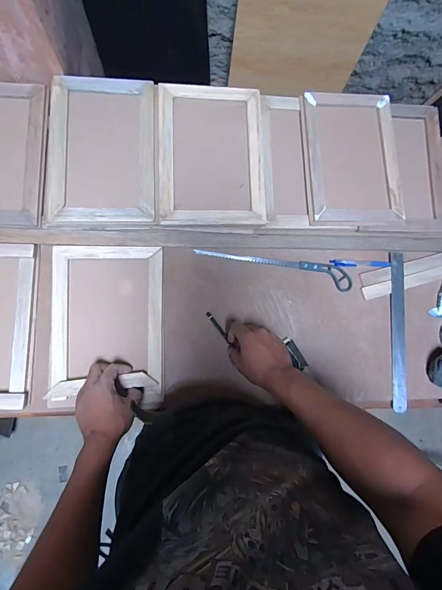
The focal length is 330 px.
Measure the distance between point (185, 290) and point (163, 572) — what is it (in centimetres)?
47.1

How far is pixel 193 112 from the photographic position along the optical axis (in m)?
0.686

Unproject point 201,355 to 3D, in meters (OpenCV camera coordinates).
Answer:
(-0.038, 0.118, 0.651)

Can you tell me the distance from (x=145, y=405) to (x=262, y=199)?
1.488 feet

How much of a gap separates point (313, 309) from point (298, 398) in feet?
0.824

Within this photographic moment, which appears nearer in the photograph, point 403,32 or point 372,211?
point 372,211

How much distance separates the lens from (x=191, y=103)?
0.688 meters

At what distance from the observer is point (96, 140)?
659mm

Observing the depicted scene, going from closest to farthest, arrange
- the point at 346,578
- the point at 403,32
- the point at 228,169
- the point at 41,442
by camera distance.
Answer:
the point at 346,578 → the point at 228,169 → the point at 403,32 → the point at 41,442

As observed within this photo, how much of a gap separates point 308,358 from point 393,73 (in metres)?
0.892

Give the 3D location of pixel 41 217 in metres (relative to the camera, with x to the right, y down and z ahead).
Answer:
(-0.345, -0.148, 0.642)

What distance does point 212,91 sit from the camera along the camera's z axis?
70.5 centimetres

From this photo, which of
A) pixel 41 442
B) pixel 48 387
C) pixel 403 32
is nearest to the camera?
pixel 48 387

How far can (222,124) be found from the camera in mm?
692

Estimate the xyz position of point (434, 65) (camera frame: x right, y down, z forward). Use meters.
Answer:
(0.599, -0.643, 0.938)

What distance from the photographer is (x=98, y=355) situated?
623 mm

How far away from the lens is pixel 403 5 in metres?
0.778

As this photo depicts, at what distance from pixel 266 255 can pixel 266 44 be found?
54.8 cm

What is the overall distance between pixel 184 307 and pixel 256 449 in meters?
0.327

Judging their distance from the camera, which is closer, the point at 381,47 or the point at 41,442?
the point at 381,47

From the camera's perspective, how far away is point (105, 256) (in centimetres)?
64.6

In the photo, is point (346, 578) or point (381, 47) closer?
point (346, 578)

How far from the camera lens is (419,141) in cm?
76.0
